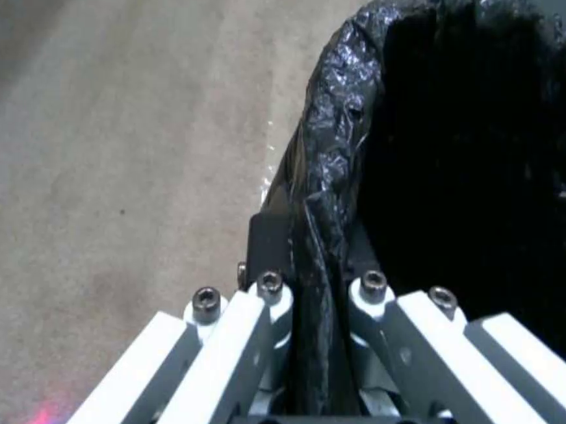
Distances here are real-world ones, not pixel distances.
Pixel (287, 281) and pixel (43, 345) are 42.8 cm apart.
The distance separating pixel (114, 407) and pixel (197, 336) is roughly 2.6 cm.
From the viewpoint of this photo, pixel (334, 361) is 9.0 cm away.
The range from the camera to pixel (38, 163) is 47.3 cm.
